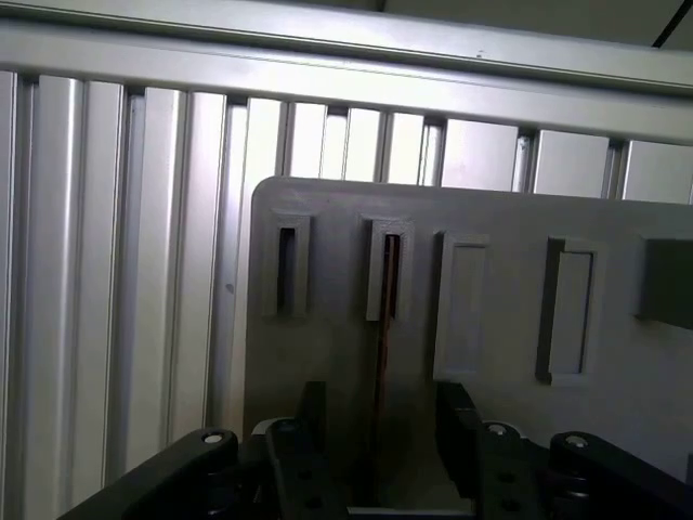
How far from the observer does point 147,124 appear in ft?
0.54

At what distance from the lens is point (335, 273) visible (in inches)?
6.52

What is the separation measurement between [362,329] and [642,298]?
11.7 cm

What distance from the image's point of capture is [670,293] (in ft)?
0.53

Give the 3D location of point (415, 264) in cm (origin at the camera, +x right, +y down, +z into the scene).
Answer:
(2.6, 0.0, 16.6)

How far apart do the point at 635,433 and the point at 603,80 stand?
0.15m

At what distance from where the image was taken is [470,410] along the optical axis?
0.409 ft

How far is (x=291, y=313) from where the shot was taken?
0.16 meters

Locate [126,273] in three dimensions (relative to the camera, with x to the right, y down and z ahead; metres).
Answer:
(-0.089, 0.004, 0.171)

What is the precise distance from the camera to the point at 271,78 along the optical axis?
167mm

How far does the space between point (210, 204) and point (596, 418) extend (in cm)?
18.3

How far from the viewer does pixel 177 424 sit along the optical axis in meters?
0.18

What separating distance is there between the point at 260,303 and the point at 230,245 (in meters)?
0.03

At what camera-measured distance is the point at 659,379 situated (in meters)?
0.18

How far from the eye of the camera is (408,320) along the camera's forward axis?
0.554ft

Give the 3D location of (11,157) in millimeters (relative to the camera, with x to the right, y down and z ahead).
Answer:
(-130, -41, 164)

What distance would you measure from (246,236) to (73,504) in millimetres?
133

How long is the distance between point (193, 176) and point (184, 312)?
5.5 centimetres

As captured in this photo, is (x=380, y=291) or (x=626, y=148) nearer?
(x=380, y=291)
